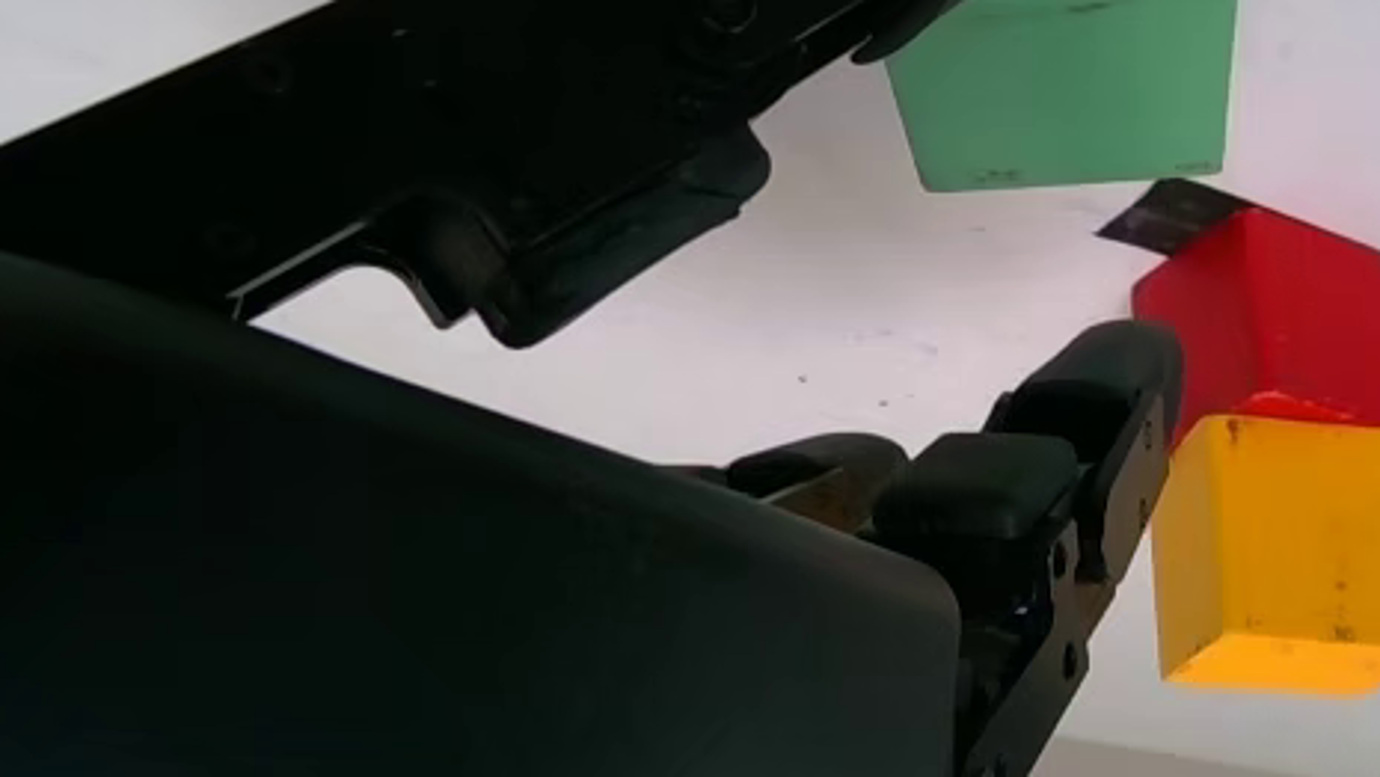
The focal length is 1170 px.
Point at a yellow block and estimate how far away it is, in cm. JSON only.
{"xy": [1295, 576], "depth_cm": 23.6}
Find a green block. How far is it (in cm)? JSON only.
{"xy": [1084, 69], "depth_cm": 16.5}
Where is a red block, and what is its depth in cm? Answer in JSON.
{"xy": [1280, 309], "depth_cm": 25.8}
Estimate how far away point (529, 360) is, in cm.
37.1
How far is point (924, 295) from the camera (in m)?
0.317
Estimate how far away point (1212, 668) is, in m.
0.250
